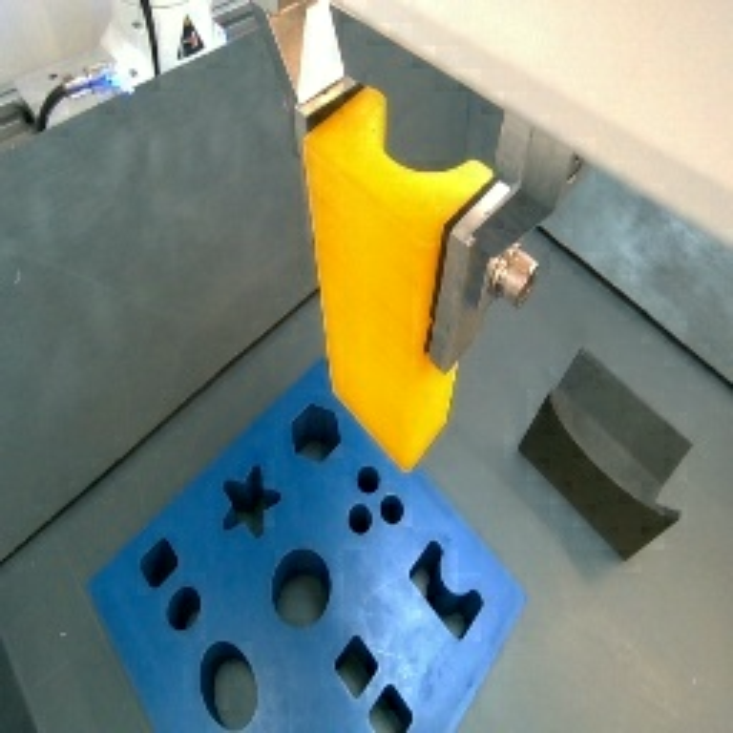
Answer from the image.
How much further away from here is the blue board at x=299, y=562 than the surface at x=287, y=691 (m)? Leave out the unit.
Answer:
0.06
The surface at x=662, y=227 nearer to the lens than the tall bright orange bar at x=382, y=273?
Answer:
No.
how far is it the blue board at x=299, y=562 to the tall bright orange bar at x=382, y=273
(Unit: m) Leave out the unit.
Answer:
0.27
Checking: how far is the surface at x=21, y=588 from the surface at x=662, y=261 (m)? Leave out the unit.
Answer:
0.66
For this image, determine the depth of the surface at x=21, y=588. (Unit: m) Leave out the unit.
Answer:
0.35
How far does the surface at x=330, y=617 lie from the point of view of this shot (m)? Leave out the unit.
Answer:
0.31
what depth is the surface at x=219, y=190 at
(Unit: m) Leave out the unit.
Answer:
0.43
